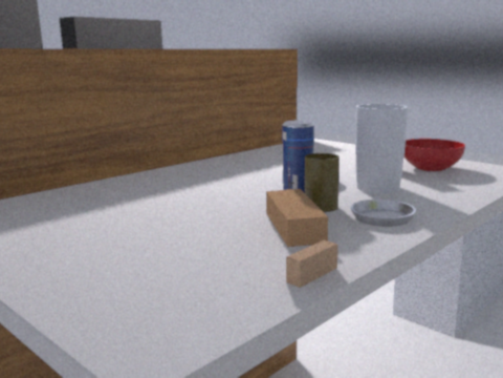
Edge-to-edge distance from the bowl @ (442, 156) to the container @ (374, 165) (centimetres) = 10.0
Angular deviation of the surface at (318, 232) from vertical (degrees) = 0
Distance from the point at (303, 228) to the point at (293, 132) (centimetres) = 21.7
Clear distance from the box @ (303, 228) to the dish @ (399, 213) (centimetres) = 6.6
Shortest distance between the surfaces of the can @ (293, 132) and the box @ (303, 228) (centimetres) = 4.4
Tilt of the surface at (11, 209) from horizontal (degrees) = 0
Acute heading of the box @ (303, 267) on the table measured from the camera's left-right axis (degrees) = 45
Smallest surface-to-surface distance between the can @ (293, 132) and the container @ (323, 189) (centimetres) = 0.6
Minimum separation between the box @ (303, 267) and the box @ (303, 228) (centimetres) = 6.4
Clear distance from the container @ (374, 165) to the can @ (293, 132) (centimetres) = 9.6
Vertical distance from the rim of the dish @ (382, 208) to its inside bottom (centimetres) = 1.4
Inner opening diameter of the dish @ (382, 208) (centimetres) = 9.2
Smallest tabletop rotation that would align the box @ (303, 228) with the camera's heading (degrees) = 9
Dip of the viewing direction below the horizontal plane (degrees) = 15
